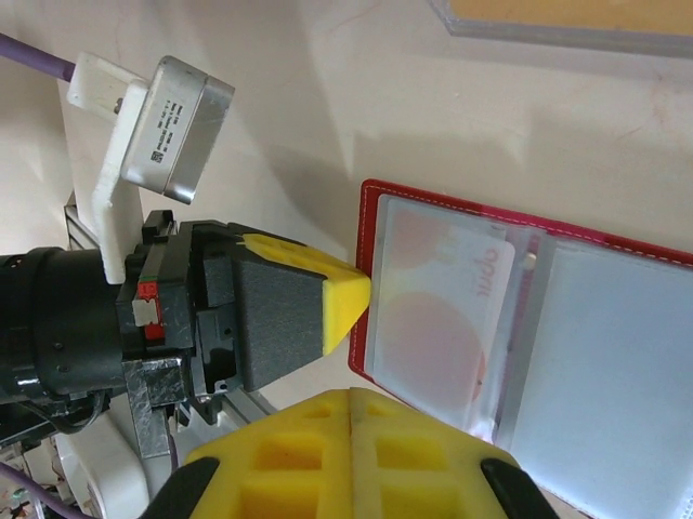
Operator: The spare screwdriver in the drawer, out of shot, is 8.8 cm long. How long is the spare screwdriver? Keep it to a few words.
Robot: 8.8 cm
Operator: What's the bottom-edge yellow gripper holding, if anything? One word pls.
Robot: Nothing
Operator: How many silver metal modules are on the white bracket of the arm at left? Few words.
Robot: Just one
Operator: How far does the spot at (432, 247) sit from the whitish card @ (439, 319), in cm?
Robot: 3 centimetres
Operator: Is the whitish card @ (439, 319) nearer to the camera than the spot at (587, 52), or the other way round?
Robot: the spot at (587, 52)
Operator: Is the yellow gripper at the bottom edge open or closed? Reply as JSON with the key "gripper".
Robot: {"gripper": "closed"}
